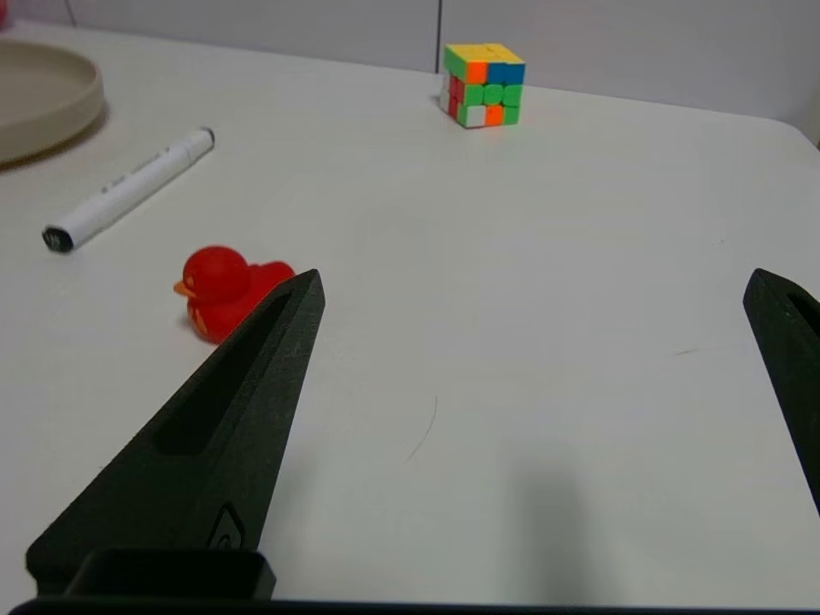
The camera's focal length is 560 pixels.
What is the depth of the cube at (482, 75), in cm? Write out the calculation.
Real size ≈ 7.4 cm
Opposite edges: (478, 127), (485, 43)
Size in the image = √((485 - 478)² + (127 - 43)²) = 84 px
Distance = focal length × real size / size in the image = 560 × 7.4 / 84 = 49.3 cm
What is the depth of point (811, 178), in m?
0.51
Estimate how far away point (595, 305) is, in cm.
31.7
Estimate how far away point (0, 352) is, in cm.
24.0
